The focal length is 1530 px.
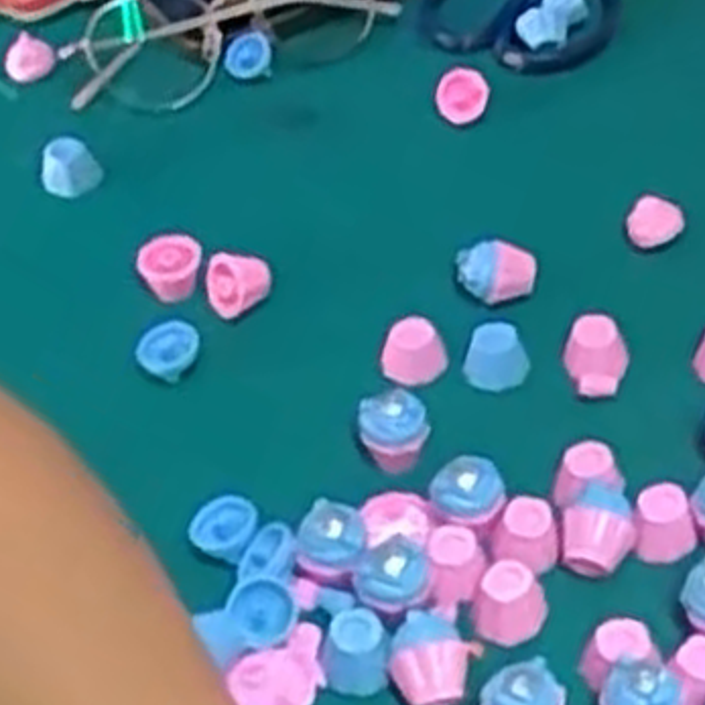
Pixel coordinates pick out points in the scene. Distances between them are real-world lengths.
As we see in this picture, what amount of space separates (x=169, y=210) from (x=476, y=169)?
0.112 m

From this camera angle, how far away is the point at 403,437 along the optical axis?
44.9cm

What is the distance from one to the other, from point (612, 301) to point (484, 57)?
0.146 meters

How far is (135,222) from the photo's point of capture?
0.555 m

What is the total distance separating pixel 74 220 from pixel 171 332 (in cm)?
9.9

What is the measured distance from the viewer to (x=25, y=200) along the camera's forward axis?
1.919 ft

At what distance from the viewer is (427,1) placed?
62.7 centimetres

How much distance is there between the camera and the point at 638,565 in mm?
423

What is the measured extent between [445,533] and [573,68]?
23.7cm

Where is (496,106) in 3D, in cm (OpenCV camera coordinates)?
(5.5, -9.5, 58.4)

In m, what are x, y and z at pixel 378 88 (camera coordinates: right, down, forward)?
(0.010, -0.102, 0.590)

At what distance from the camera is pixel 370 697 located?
1.329 ft

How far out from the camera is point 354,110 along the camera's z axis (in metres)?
0.590

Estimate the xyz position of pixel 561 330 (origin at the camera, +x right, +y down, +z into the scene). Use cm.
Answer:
(6.8, -0.7, 49.5)

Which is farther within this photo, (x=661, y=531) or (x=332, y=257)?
(x=332, y=257)

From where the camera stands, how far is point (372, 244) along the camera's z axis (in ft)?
1.751

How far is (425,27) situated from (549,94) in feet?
0.211

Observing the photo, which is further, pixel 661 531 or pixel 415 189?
pixel 415 189

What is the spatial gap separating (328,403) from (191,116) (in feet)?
0.527

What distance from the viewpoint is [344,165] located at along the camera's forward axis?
0.576 meters
